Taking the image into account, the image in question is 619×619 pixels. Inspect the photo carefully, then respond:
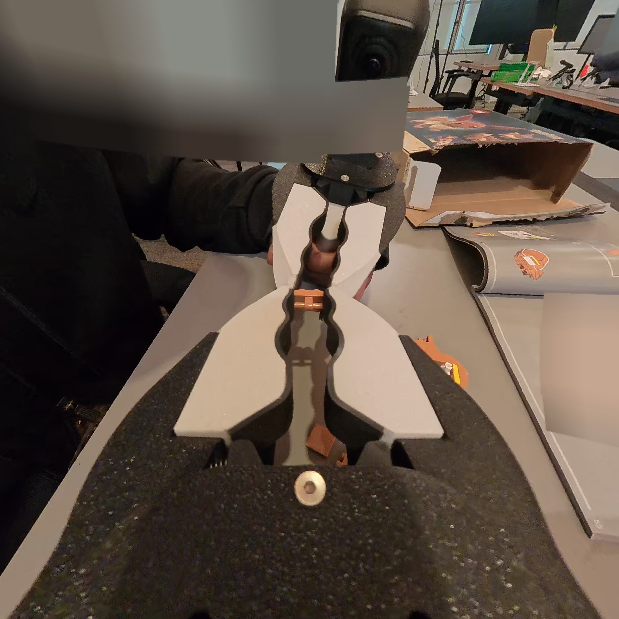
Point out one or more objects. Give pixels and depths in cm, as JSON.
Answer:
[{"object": "torn cardboard box", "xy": [496, 174], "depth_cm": 48.4}, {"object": "open booklet", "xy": [536, 264], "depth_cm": 23.5}]

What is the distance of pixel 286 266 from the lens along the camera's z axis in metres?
0.152

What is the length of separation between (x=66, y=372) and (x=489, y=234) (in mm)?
451

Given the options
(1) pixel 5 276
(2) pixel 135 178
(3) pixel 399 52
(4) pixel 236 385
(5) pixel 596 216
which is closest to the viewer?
(4) pixel 236 385

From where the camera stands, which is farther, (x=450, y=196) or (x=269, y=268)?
(x=450, y=196)

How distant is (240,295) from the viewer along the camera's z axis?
27.5cm

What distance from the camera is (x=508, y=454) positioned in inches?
2.37

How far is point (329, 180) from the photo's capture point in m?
0.185

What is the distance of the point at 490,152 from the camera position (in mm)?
544

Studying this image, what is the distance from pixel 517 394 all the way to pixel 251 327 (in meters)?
0.205

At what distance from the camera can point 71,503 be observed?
152 millimetres

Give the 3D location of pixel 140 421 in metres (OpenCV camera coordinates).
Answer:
(-0.042, 0.028, 0.065)

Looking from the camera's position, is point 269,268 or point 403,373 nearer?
point 403,373

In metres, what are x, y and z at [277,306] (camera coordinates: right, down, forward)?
(-0.014, -0.001, 0.110)

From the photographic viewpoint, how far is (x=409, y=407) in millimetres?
70

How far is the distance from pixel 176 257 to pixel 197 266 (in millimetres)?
205

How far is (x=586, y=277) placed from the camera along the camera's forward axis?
23.0cm

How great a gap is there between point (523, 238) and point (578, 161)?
192 millimetres
